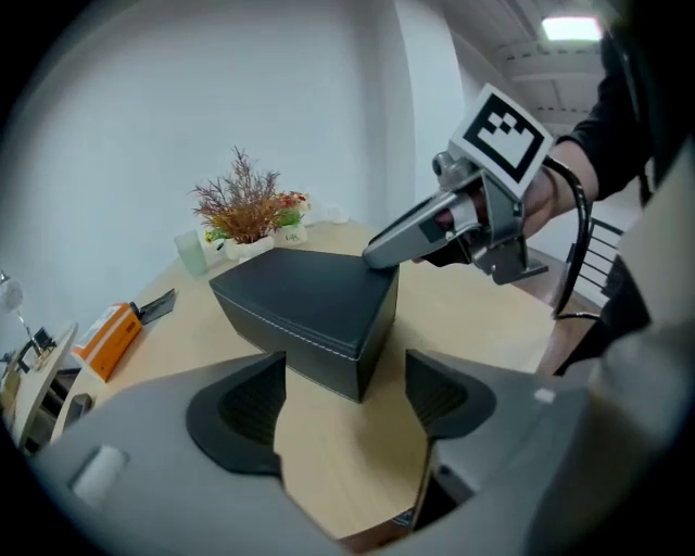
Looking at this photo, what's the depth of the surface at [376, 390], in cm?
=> 14.5
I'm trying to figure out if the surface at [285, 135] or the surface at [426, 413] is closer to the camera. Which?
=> surface at [426, 413]
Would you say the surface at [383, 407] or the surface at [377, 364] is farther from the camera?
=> surface at [377, 364]
